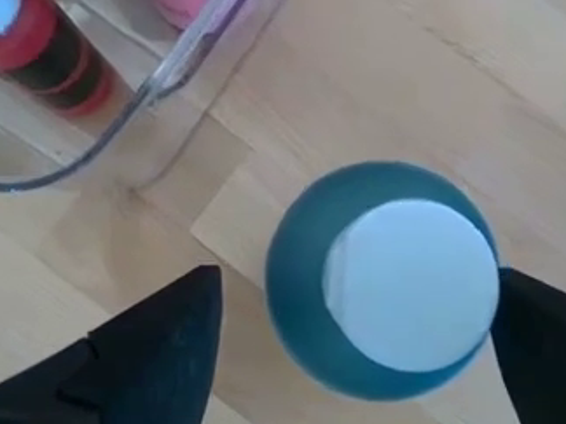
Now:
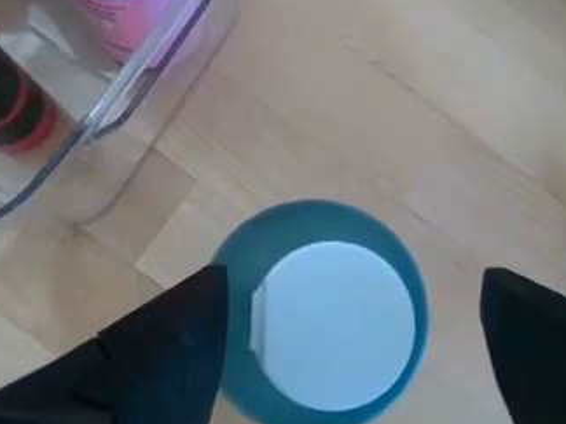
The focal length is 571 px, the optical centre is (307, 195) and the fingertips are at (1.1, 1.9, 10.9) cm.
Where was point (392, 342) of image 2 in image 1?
[471, 303]
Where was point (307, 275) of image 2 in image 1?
[388, 234]
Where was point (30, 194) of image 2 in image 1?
[95, 154]
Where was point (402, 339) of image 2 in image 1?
[482, 302]
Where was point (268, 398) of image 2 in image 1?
[343, 356]
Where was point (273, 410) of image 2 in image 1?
[346, 369]
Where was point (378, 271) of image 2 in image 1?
[459, 230]
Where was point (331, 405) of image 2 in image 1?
[405, 366]
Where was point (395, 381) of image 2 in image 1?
[471, 349]
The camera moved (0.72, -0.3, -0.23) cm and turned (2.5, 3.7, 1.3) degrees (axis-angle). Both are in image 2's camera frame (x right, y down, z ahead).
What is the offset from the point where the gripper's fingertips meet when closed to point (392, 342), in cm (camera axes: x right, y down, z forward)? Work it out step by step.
Same point in image 1: (471, 303)
Lens distortion: small
Corrected for the turn = (471, 303) rotated by (-2.5, -3.7, -1.3) degrees = (436, 324)
Disparity in x = 436 - 392 = 44 px
Pixels from centre = 436 - 307 = 129 px
Depth = (focal length * move right - pixels from centre * move ahead) / disparity = (571 * 0.72 - 129 * (-0.23)) / 44 = (411.12 - (-29.67)) / 44 = 440.79 / 44 = 10.0 cm
Right of the camera = (x - centre x) * depth / focal length = (392 - 307) * 10.0 / 571 = 1.5 cm
Down from the camera = (y - centre y) * depth / focal length = (342 - 195) * 10.0 / 571 = 2.6 cm
From the fingertips = (right, down, depth) - fingertips = (1.5, 2.6, 10.0) - (1.1, 1.9, 10.9) = (0.4, 0.7, -0.9) cm
Between the fingers? yes
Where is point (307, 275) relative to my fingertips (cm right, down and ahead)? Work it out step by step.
Same point in image 1: (388, 234)
Lens distortion: small
Corrected for the turn = (388, 234) rotated by (-2.5, -3.7, -1.3) degrees = (352, 257)
Disparity in x = 352 - 307 = 45 px
Pixels from centre = 352 - 307 = 45 px
Depth = (focal length * move right - pixels from centre * move ahead) / disparity = (571 * 0.72 - 45 * (-0.23)) / 45 = (411.12 - (-10.35)) / 45 = 421.47 / 45 = 9.4 cm
Right of the camera = (x - centre x) * depth / focal length = (307 - 307) * 9.4 / 571 = 0.0 cm
Down from the camera = (y - centre y) * depth / focal length = (275 - 195) * 9.4 / 571 = 1.3 cm
From the fingertips = (right, down, depth) - fingertips = (0.0, 1.3, 9.4) - (1.1, 1.9, 10.9) = (-1.1, -0.6, -1.5) cm
Between the fingers? maybe
